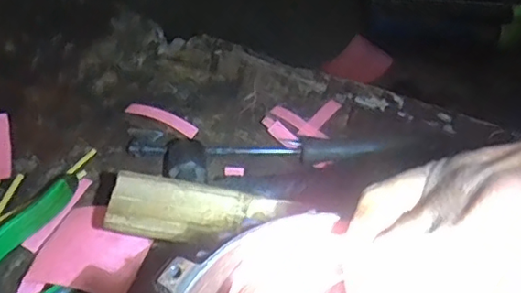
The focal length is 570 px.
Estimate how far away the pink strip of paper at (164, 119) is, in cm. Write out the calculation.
Edges: (129, 105), (197, 133)
Actual size ≈ 6.6 cm
Size in the image = sqrt((197 - 129)^2 + (133 - 105)^2) = 74 px
Distance = focal length * actual size / size in the image = 570 * 6.6 / 74 = 50.8 cm
